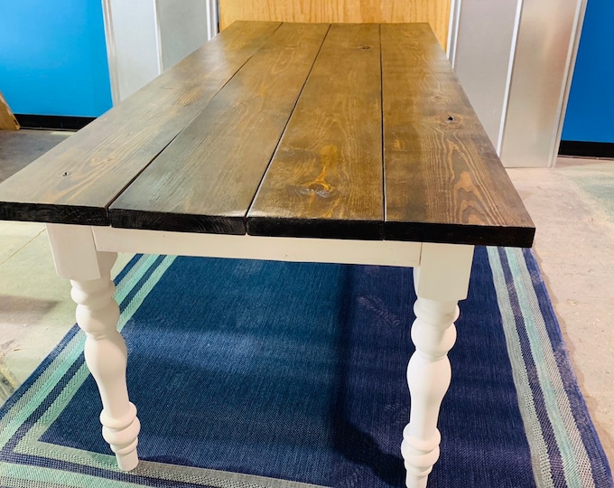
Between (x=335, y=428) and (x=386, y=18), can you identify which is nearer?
(x=335, y=428)

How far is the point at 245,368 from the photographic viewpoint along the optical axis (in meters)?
1.42

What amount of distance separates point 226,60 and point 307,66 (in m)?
0.25

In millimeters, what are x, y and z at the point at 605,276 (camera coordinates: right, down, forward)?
(950, 105, 1855)

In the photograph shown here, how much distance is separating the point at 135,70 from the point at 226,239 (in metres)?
2.28

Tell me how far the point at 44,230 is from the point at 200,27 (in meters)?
1.23

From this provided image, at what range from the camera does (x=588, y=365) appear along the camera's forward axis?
1.46m

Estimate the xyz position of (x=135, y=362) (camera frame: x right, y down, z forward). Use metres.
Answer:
(-0.42, 0.29, 1.43)

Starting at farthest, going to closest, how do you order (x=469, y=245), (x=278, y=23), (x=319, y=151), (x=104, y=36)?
(x=104, y=36)
(x=278, y=23)
(x=319, y=151)
(x=469, y=245)

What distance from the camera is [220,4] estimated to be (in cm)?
251

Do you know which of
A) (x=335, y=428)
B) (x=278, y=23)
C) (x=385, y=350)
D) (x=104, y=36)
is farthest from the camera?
(x=104, y=36)

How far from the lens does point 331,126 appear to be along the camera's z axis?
1.17 meters

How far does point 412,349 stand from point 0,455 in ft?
3.13

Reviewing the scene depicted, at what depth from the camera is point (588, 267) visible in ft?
6.29

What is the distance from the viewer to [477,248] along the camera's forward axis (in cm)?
202

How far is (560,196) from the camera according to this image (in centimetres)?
246

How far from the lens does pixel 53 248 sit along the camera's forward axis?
0.92 m

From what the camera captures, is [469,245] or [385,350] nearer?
[469,245]

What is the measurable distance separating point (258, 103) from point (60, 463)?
0.86 m

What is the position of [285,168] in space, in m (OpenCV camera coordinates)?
(-0.04, -0.13, 0.97)

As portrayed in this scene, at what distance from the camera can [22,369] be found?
1435 millimetres

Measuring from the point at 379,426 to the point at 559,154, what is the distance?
215 centimetres

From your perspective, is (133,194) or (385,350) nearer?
(133,194)
